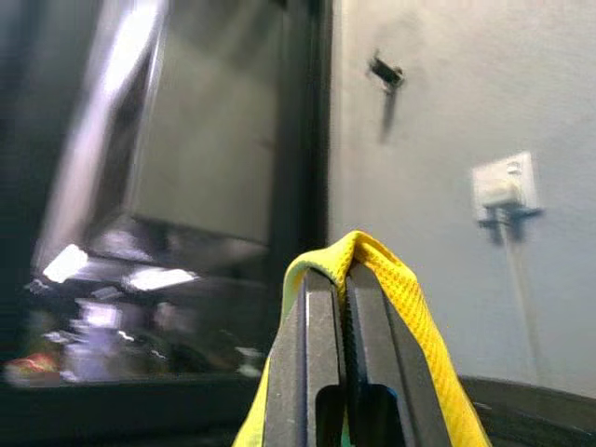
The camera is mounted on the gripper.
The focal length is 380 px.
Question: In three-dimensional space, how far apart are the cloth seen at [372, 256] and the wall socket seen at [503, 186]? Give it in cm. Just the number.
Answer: 51.8

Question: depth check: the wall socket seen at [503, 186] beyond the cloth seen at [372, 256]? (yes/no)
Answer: Yes

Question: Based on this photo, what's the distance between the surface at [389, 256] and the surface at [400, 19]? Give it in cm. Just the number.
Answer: 86.1

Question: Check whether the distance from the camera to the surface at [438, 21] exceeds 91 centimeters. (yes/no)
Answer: No

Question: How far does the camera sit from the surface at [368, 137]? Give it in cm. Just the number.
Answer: 82.6

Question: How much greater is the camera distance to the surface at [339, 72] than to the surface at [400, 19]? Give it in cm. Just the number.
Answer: 16.9

